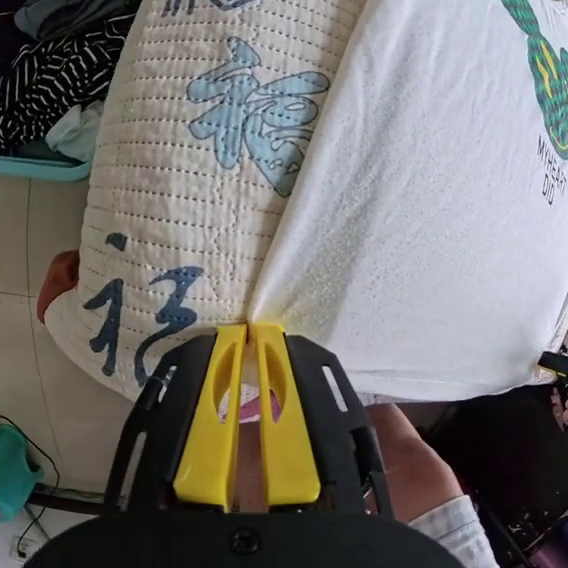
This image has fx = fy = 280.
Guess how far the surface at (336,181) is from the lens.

Roughly 15.5 centimetres

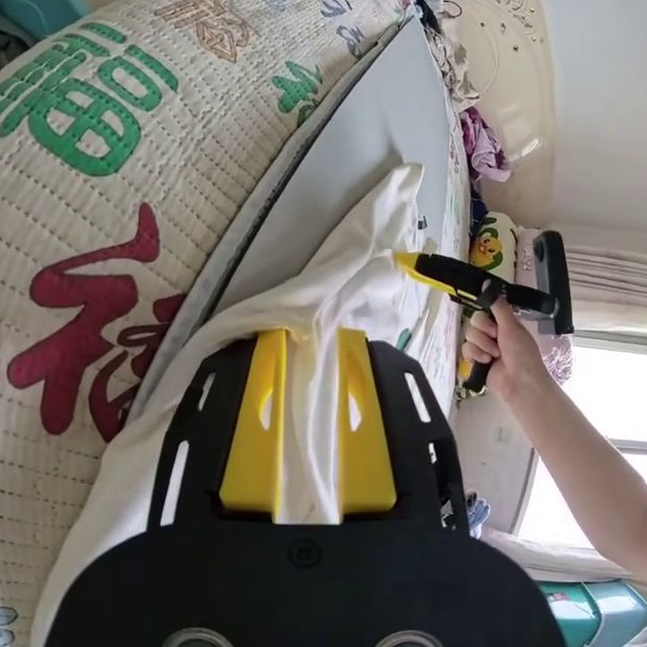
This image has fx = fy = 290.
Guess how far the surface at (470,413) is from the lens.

Roughly 164.7 centimetres

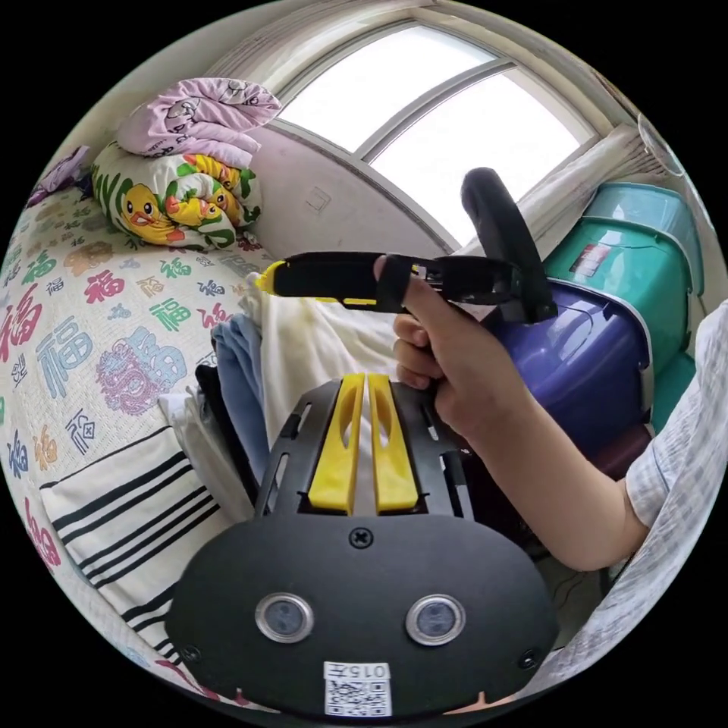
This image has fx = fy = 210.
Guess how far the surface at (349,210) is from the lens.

Roughly 83.9 centimetres

